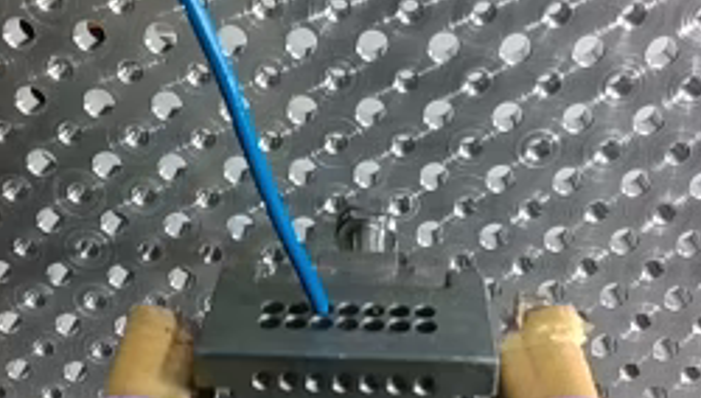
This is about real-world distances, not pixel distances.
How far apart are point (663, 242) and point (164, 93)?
0.522 feet

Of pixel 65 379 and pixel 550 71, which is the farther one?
pixel 65 379

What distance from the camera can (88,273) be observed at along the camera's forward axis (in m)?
0.276

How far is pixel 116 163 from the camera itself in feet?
0.850

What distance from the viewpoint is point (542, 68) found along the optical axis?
9.44 inches

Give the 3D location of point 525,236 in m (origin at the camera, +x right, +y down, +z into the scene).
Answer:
(0.055, 0.012, 0.264)

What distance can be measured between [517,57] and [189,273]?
0.124 m

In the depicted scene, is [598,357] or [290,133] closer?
[290,133]

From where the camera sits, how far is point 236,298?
0.457ft

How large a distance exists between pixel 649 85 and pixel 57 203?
18.1 centimetres

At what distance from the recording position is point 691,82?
24.1cm

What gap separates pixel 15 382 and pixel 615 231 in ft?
0.691

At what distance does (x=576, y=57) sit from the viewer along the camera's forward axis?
238 mm

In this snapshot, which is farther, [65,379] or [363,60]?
[65,379]

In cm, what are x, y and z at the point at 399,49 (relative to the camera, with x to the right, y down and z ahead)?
(1.4, -4.2, 23.8)

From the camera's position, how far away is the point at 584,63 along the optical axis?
23.9 centimetres

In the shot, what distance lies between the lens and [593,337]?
0.281 metres

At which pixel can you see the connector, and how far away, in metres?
(346, 334), 0.132 metres
